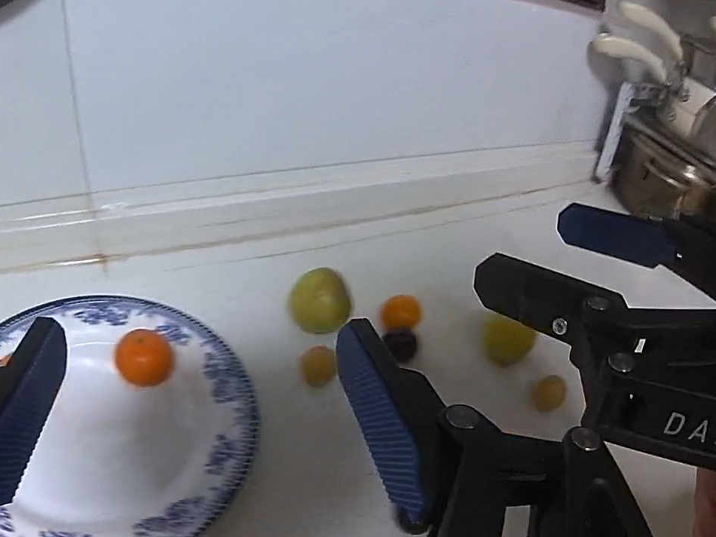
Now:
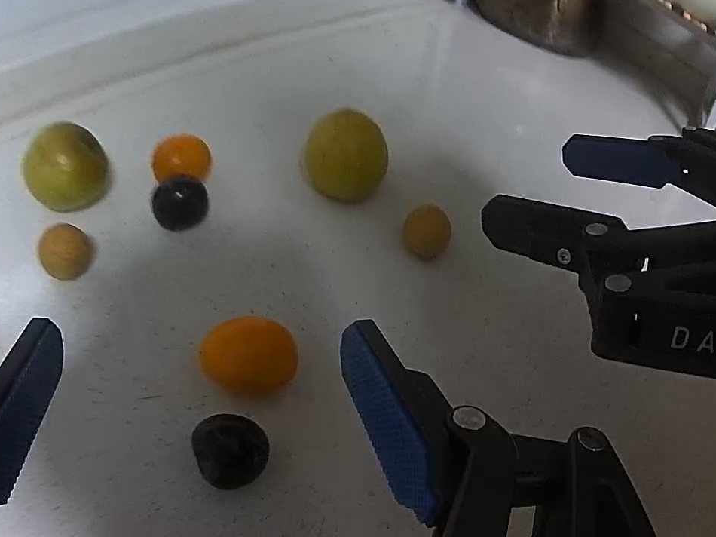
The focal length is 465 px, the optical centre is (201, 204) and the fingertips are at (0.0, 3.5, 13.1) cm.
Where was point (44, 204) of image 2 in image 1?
[299, 325]
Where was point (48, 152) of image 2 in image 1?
[316, 291]
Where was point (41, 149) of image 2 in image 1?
[310, 287]
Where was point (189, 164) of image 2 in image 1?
[408, 319]
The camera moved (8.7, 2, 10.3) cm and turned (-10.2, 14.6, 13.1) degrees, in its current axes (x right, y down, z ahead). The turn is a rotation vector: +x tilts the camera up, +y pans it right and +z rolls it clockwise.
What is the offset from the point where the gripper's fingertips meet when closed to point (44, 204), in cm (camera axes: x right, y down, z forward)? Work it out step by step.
Same point in image 1: (299, 325)
Lens distortion: too large to triangulate
Depth by eye ≈ 24.7 cm
Right of the camera ≈ -8.7 cm
Down from the camera ≈ 0.0 cm
Offset = (right, down, depth) − fingertips = (-8.7, 0.0, 24.7) − (0.0, 3.5, 13.1) = (-8.7, -3.5, 11.6) cm
Is that point where the fingertips would close? no
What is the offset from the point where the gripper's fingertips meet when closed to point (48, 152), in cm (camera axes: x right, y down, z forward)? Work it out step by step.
Same point in image 1: (316, 291)
Lens distortion: too large to triangulate
Depth by eye ≈ 23.5 cm
Right of the camera ≈ -8.1 cm
Down from the camera ≈ -2.7 cm
Offset = (right, down, depth) − fingertips = (-8.1, -2.7, 23.5) − (0.0, 3.5, 13.1) = (-8.1, -6.2, 10.4) cm
Is that point where the fingertips would close? no
